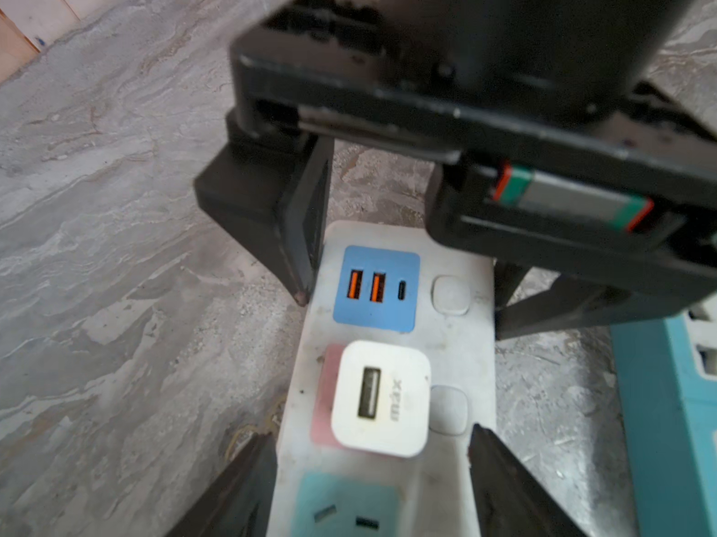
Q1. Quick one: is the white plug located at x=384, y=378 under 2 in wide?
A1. yep

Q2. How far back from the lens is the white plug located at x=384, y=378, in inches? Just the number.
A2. 3.6

